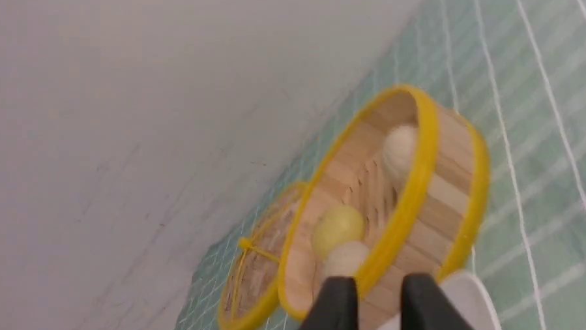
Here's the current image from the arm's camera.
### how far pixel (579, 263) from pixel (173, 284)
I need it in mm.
1025

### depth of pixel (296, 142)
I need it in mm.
997

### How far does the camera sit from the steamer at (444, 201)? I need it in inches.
17.3

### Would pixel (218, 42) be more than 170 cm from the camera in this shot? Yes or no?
no

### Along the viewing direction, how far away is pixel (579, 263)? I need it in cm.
34.1

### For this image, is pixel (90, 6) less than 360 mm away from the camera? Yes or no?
no

